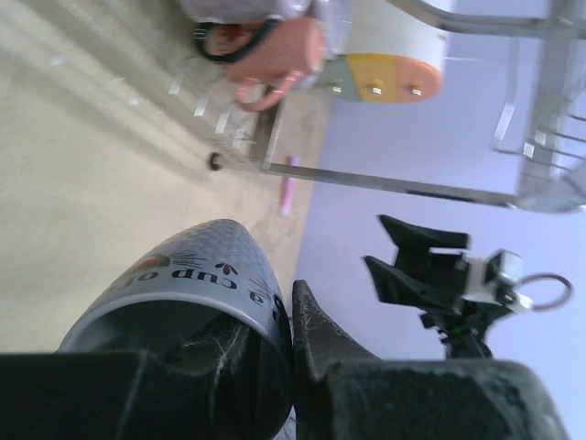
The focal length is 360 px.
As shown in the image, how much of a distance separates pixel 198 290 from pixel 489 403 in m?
0.080

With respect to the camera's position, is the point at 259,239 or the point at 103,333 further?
the point at 259,239

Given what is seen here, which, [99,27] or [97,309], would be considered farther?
[99,27]

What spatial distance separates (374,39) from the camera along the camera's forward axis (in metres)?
0.573

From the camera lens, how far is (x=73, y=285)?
0.286 metres

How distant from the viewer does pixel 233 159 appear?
44.1 cm

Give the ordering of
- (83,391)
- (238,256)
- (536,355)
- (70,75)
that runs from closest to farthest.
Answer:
(83,391) < (238,256) < (70,75) < (536,355)

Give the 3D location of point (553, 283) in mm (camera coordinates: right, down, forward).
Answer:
(556, 131, 764)

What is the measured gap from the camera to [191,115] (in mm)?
391

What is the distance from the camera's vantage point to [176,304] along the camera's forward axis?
135 millimetres

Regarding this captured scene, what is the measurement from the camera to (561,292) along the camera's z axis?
757mm

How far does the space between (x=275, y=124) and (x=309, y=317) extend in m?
0.356

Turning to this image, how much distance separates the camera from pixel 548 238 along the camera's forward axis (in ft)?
2.551

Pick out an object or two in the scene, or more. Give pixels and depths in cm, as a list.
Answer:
- mug [192, 276]: 10.4 cm

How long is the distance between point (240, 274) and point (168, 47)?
0.303 meters

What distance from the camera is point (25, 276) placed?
0.247 m

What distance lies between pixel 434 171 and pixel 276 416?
0.852m

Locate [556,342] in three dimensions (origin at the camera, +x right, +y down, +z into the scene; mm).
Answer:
(550, 253, 748)
